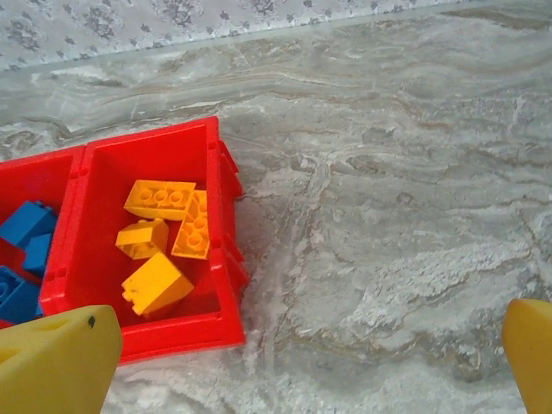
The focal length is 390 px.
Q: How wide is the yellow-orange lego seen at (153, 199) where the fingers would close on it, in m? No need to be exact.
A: 0.04 metres
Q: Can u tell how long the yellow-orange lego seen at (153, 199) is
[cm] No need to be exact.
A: 6 centimetres
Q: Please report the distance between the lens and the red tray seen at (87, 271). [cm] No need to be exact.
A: 29 centimetres
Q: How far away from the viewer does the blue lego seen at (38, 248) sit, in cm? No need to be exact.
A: 34 centimetres
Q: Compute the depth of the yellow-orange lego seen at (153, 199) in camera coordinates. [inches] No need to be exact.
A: 14 inches
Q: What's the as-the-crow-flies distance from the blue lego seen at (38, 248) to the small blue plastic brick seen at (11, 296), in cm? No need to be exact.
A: 5 centimetres
